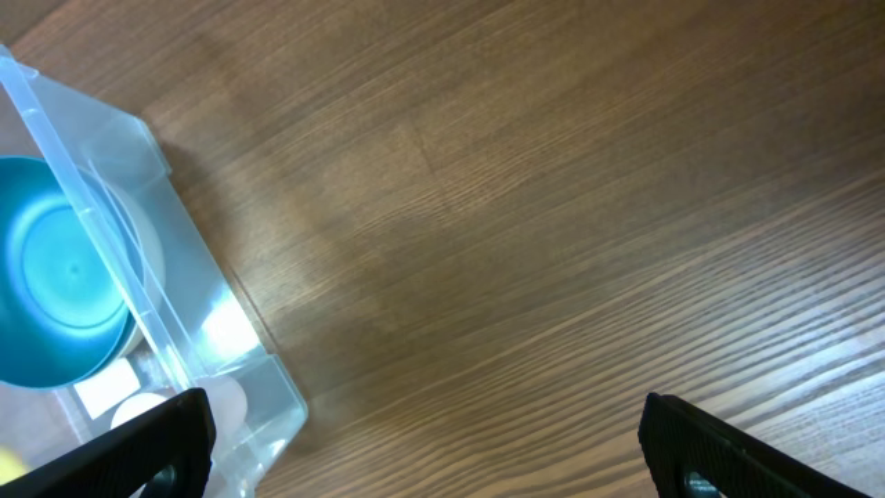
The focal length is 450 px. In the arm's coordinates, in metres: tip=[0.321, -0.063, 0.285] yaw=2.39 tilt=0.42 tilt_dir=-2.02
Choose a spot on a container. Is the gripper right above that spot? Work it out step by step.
Container: at (201, 350)
Spot straight below the gripper: (486, 280)
Offset right in the image ≈ -0.215 m
Offset up in the image ≈ -0.051 m
Image right, in the arm's axes = (cos(yaw), sin(yaw)) = (cos(2.39), sin(2.39)) = (-0.731, 0.683)
Image up, in the arm's axes = (-sin(yaw), cos(yaw)) = (-0.683, -0.731)
Move = offset right × image right + offset up × image up = -0.215 × (-0.731, 0.683) + (-0.051) × (-0.683, -0.731) = (0.192, -0.110) m
New position = tip + move = (0.321, -0.063) + (0.192, -0.110) = (0.513, -0.173) m
Length of the move = √(0.192² + (-0.110)²) = 0.221 m
Lined up (within 0.02 m)? 0.221 ≥ 0.02, so no
